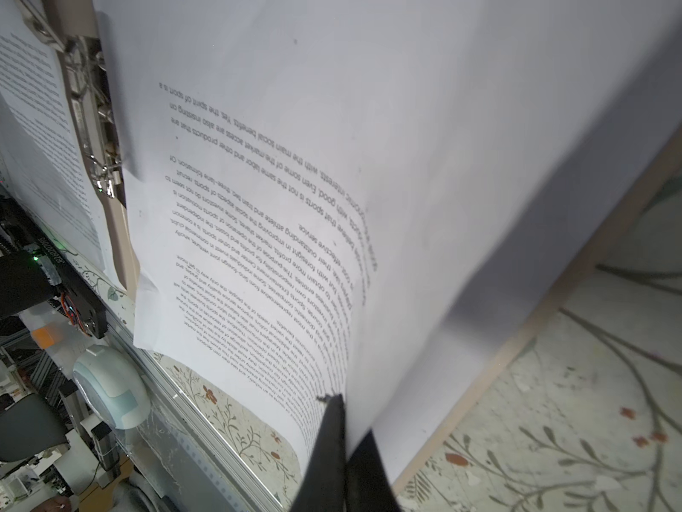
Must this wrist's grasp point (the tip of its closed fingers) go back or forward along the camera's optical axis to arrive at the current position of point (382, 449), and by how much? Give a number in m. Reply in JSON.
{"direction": "forward", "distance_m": 0.063}

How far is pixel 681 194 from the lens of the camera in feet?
0.215

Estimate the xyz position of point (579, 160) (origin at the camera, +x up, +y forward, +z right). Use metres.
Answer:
(0.023, 0.072, 0.062)

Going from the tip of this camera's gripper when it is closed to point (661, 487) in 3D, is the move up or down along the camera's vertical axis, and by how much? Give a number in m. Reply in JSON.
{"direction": "down", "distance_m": 0.023}

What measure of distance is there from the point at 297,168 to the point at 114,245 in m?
0.217

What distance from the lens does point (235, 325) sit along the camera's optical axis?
190mm

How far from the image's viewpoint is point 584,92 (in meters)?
0.067

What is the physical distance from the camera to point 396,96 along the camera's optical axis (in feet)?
0.282

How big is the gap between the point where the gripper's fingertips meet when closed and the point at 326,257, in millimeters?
59

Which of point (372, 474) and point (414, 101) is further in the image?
point (414, 101)

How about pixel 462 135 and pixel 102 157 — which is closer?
pixel 462 135

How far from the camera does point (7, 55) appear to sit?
213mm

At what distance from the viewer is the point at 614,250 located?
0.076 m

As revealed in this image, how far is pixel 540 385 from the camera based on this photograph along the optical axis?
0.335 ft

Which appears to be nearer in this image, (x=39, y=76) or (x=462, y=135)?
(x=462, y=135)

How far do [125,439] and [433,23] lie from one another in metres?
0.811

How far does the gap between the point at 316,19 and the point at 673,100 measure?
9.3 cm

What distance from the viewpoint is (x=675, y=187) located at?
0.215 ft

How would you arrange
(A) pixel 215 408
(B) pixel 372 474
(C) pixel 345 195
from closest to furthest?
(B) pixel 372 474 → (C) pixel 345 195 → (A) pixel 215 408

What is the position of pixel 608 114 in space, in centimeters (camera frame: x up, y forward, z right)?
(3.2, 6.6, 6.4)

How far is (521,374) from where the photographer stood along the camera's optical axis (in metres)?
0.104

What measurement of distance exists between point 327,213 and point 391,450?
0.123 meters

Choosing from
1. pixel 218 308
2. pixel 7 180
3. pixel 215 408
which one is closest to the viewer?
pixel 218 308

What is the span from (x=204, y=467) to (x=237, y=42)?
1.423ft

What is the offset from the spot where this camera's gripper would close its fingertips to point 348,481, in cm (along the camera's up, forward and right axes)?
(0.3, -3.3, 0.1)

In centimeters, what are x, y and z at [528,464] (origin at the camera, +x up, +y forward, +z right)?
(-8.0, 11.8, 7.7)

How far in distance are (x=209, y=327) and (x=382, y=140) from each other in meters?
0.176
